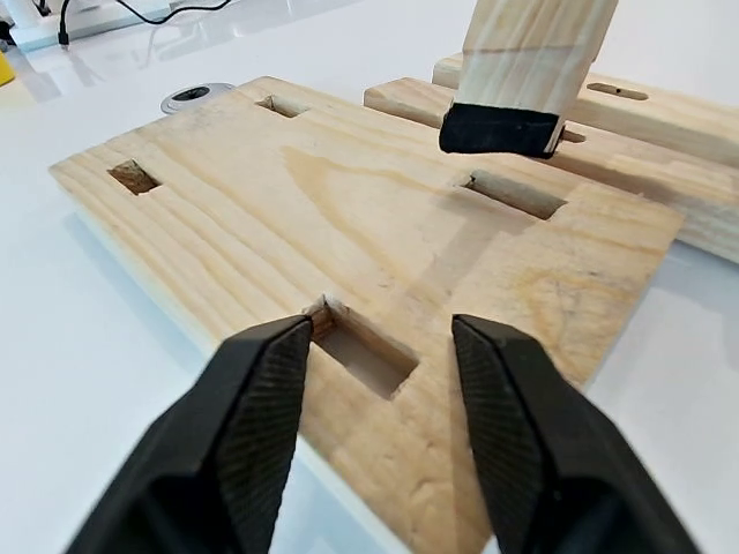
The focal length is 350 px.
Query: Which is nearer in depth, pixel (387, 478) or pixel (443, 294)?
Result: pixel (387, 478)
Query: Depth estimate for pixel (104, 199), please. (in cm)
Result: 14.8
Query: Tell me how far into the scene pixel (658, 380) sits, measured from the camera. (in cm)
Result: 11.5
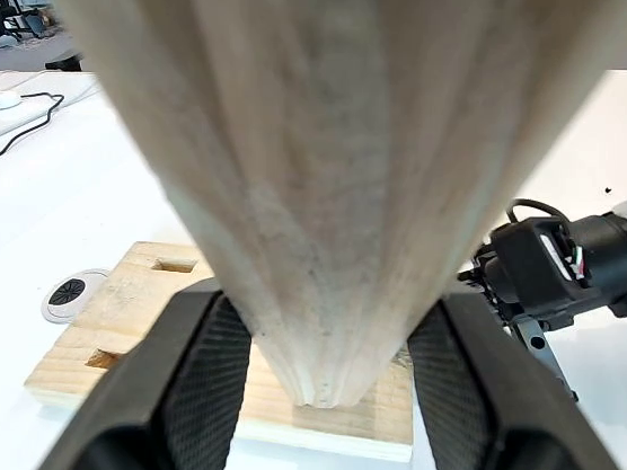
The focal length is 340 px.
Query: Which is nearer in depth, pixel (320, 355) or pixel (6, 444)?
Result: pixel (320, 355)
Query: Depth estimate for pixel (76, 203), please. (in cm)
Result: 34.9
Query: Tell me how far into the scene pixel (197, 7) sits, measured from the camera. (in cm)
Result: 3.5
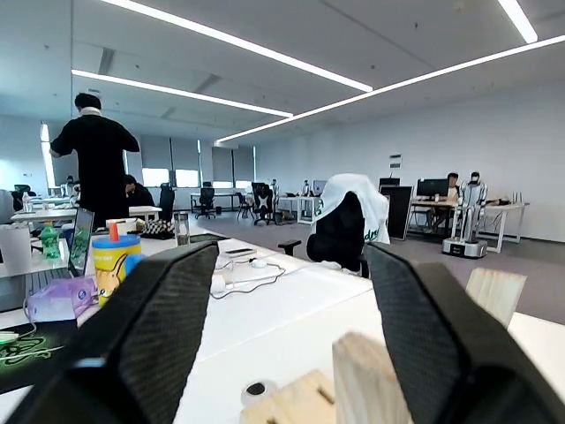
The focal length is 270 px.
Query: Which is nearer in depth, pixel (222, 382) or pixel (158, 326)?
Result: pixel (158, 326)
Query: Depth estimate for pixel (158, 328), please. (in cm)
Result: 6.4
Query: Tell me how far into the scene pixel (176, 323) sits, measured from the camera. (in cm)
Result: 7.1
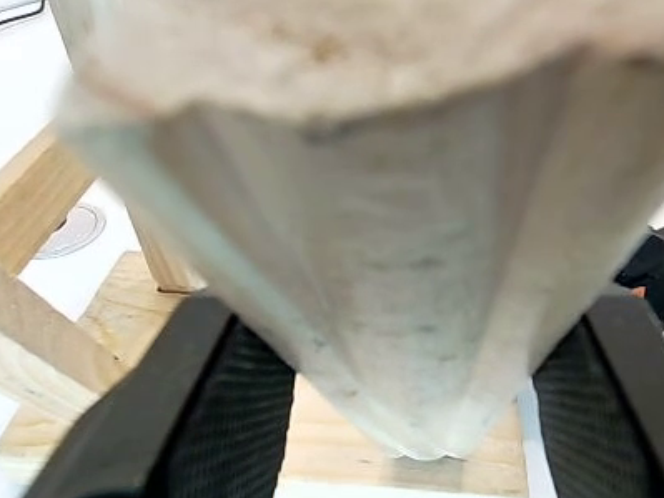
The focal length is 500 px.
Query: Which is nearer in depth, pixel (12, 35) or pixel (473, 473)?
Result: pixel (473, 473)
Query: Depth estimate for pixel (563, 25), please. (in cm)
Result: 3.6
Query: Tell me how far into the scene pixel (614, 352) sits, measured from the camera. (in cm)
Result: 6.0
